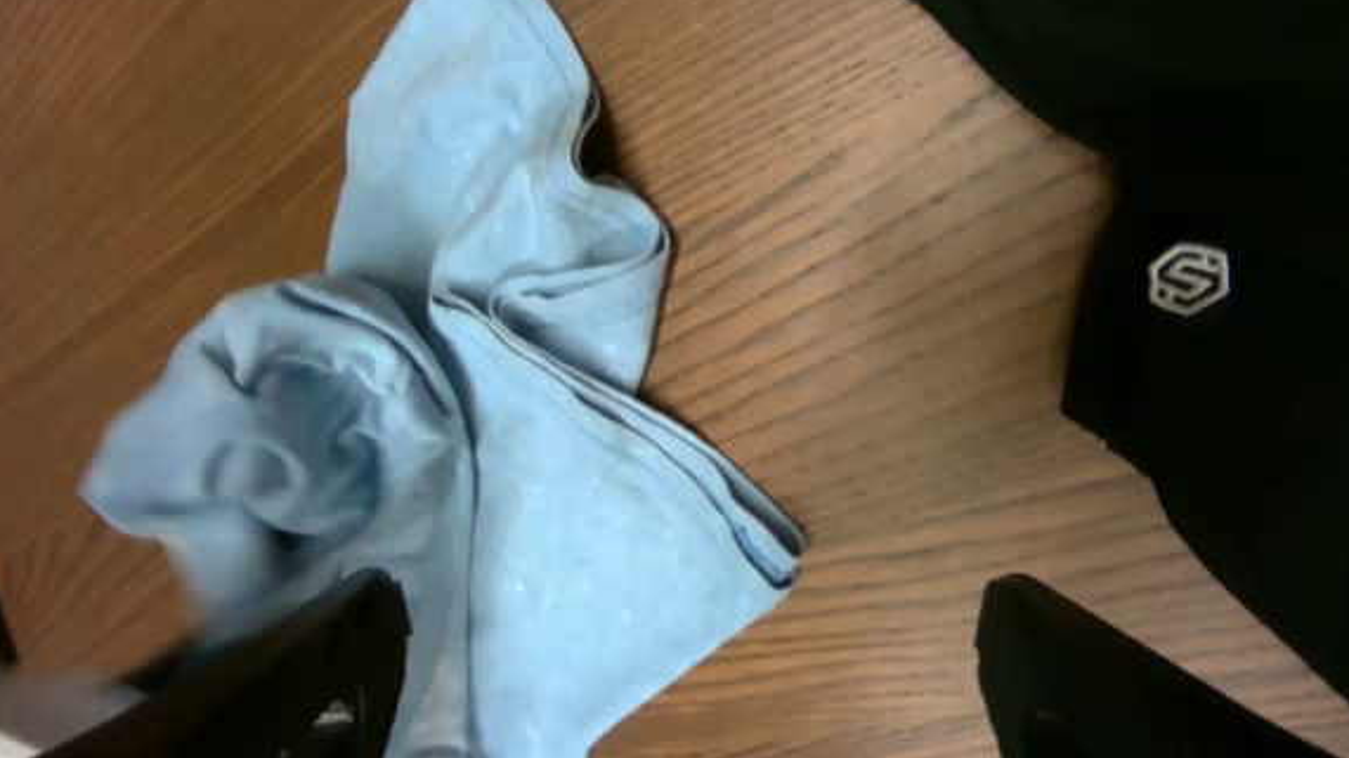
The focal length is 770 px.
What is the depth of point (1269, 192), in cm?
16.8
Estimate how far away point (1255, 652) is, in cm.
22.3
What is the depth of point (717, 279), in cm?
26.1
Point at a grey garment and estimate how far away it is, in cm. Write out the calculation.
Location: (395, 421)
Edge pixels: (329, 261), (776, 598)
Apparent span = sqrt((776 - 329)**2 + (598 - 261)**2) = 560 px
Actual span ~ 22.3 cm
Depth = focal length * actual span / apparent span = 770 * 22.3 / 560 = 30.7 cm
